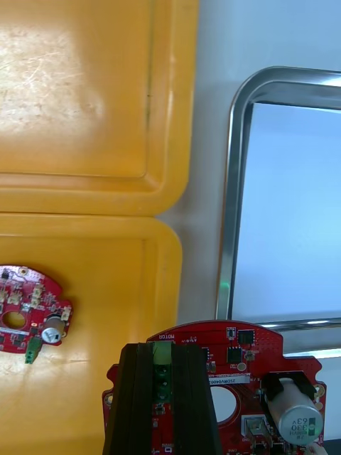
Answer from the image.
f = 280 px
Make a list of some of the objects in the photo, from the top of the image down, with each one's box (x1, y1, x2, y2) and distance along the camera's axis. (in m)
1. yellow plastic tray: [0, 0, 198, 215], 0.219 m
2. yellow plastic tray: [0, 214, 181, 455], 0.252 m

